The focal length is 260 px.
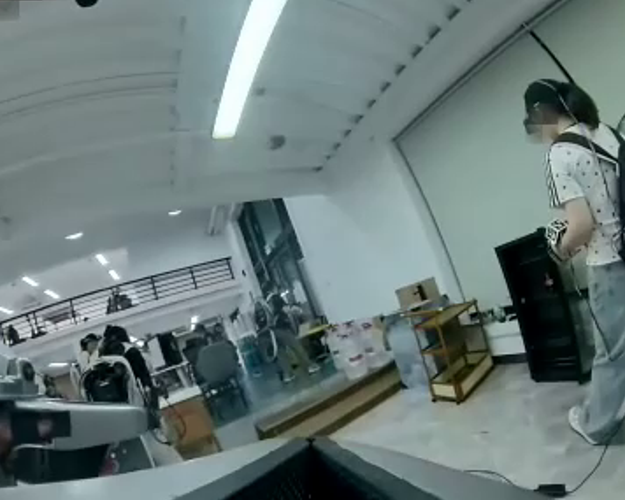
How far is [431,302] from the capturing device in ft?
7.822

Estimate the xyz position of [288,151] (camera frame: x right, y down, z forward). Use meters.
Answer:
(-0.279, -1.185, 3.210)

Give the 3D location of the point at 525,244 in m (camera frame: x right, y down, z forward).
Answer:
(1.484, -0.103, 1.600)

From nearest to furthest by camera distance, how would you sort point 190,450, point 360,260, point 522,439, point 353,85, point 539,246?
point 522,439
point 539,246
point 190,450
point 353,85
point 360,260

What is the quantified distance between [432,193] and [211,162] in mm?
2378

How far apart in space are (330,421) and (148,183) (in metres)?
3.079

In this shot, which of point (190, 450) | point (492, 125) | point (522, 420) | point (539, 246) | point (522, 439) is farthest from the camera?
point (492, 125)

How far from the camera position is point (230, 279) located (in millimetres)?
4616

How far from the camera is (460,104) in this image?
2.307 meters

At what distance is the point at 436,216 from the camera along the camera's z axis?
108.57 inches

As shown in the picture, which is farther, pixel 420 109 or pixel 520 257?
pixel 420 109

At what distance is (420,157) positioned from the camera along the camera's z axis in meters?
2.816

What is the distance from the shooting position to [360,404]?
87.85 inches

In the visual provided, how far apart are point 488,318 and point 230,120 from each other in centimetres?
281.4

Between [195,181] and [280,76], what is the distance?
5.011 ft

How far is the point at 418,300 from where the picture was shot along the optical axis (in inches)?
106.78

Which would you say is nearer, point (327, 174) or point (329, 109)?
point (329, 109)

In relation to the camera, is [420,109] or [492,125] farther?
[420,109]

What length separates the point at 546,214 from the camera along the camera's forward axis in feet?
5.924

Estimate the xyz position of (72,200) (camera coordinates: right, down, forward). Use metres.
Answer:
(-2.458, -0.636, 2.263)

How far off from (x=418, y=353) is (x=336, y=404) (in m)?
1.002

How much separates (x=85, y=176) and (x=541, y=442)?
394.9 cm

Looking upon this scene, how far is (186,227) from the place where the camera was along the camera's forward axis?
4.735 meters
